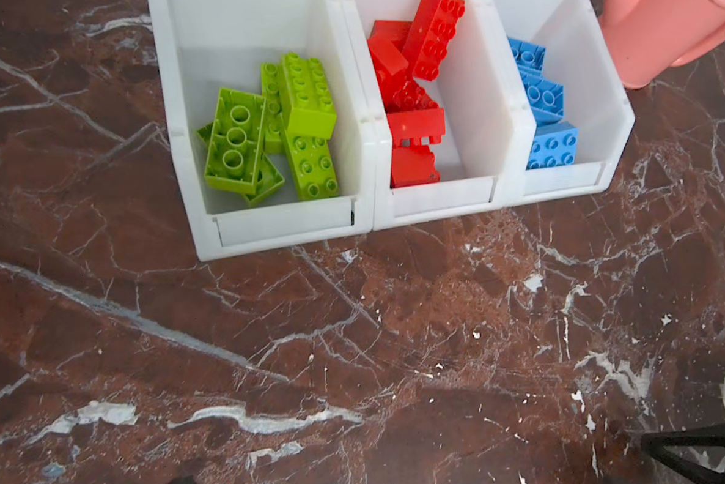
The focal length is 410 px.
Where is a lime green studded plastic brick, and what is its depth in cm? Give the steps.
Pixel: (236, 128)
Edges: (210, 137), (261, 146)
Apparent size = sqrt((261 - 210)^2 + (146 - 137)^2) = 52 px
Actual size ≈ 3.4 cm
Distance from the camera = focal length * actual size / apparent size = 410 * 3.4 / 52 = 26.8 cm
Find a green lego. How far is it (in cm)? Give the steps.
Pixel: (273, 121)
Edges: (270, 63), (274, 153)
Apparent size = sqrt((274 - 270)^2 + (153 - 63)^2) = 90 px
Actual size ≈ 7.0 cm
Distance from the camera = focal length * actual size / apparent size = 410 * 7.0 / 90 = 31.9 cm
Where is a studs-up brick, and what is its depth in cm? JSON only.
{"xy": [441, 6], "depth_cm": 32.4}
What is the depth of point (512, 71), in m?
0.32
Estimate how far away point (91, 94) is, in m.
0.30
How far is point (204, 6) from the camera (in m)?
0.29
